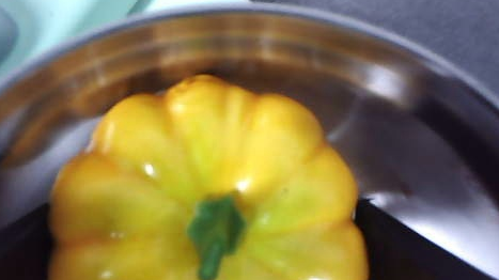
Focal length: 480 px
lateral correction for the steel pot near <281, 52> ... 0.7 inches to the right
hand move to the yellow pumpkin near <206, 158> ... 0.0 inches to the left, then 0.9 inches up, then 0.4 inches back
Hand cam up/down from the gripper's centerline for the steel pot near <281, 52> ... up
